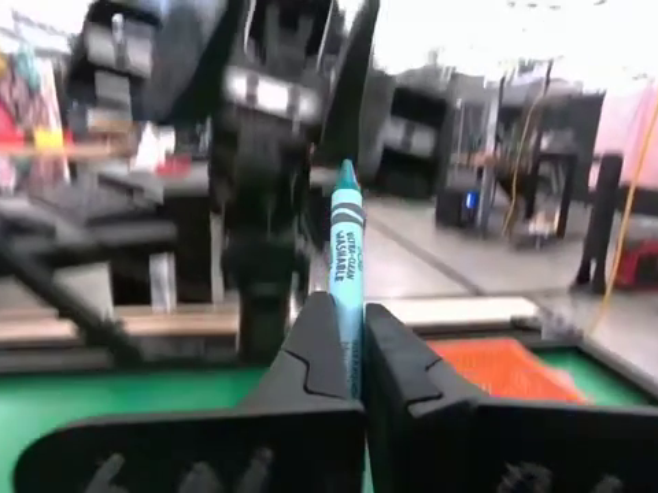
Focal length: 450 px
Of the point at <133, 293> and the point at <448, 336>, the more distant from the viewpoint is the point at <133, 293>.
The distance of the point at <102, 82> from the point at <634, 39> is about 5031 millimeters.
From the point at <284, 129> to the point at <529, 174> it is 4684 millimeters.
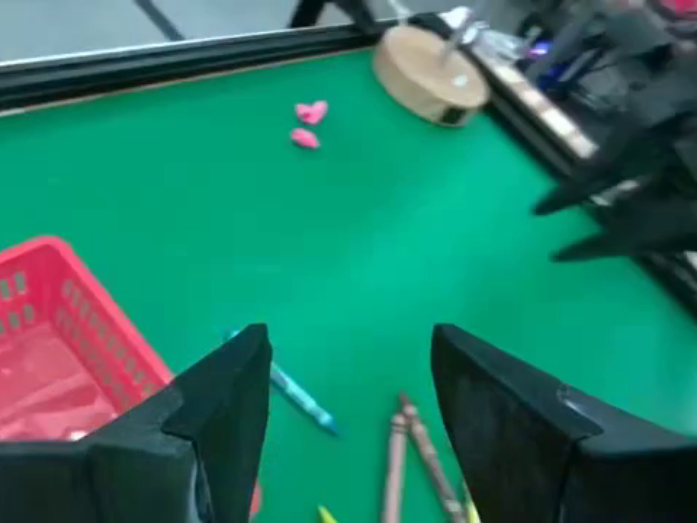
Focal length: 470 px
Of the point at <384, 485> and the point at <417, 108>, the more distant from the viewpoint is the point at <417, 108>.
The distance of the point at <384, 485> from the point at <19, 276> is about 229 millimeters.
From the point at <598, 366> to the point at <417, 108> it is 313 millimeters.
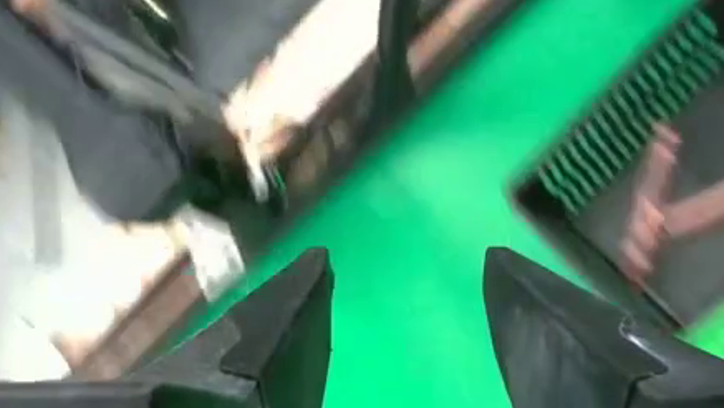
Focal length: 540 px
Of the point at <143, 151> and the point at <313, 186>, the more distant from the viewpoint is the point at <313, 186>.
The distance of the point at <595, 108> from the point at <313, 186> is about 223 millimeters.
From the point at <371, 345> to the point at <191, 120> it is 198 millimeters.
